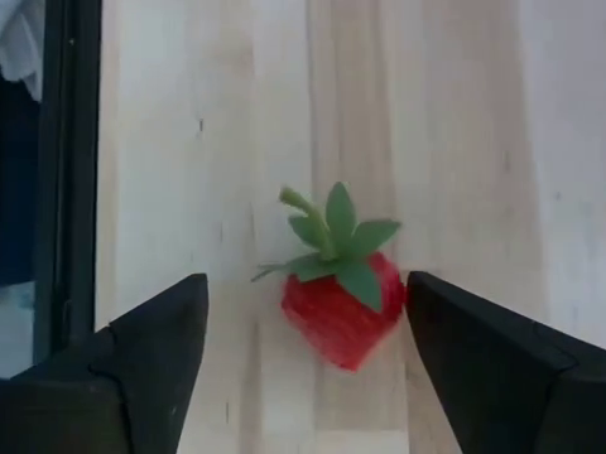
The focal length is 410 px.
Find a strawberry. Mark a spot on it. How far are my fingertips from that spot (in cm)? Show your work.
Where the fingertips would meet: at (318, 294), depth: about 10.9 cm
Strawberry: at (344, 290), depth: about 10.0 cm
Forward = object depth - fingertip depth = 10.0 - 10.9 = -0.9 cm
Right of the fingertips: about 0.5 cm
Down from the fingertips: about -0.2 cm
Straight-line distance = sqrt(forward^2 + right^2 + down^2) = sqrt((-0.9)^2 + 0.5^2 + (-0.2)^2) = 1.0 cm
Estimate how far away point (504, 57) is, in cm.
13.1
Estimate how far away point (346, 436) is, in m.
0.12
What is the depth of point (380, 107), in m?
0.13
